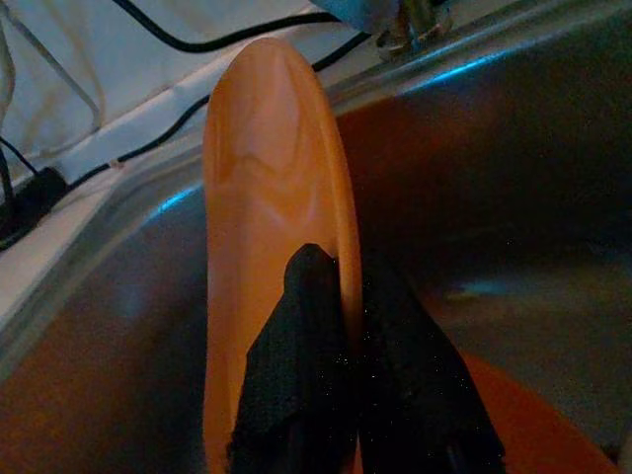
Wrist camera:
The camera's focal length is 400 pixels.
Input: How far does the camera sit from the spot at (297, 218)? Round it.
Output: Estimated at 14 cm.
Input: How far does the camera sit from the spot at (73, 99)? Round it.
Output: Estimated at 37 cm.
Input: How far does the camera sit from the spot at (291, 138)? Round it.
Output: Estimated at 13 cm.
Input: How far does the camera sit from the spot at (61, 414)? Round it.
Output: Estimated at 24 cm.
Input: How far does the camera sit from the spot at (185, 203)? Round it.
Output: Estimated at 28 cm.
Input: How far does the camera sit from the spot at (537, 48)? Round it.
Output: Estimated at 19 cm.
